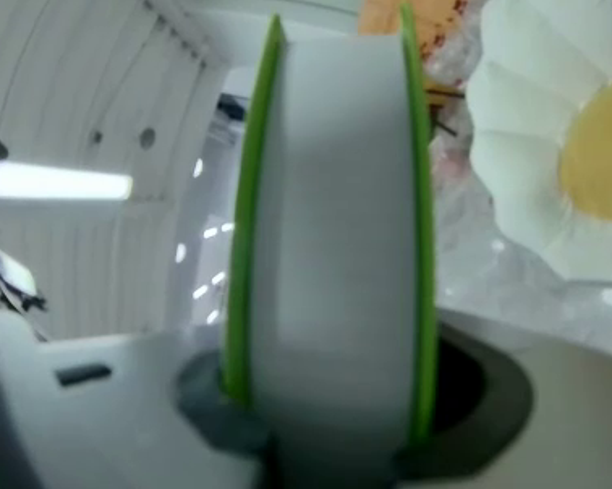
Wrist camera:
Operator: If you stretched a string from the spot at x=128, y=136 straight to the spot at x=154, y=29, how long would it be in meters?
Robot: 0.98 m
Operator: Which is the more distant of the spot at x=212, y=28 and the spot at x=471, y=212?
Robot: the spot at x=212, y=28
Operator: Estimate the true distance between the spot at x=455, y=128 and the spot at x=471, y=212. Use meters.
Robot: 0.77 m
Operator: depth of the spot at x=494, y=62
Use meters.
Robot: 0.40 m
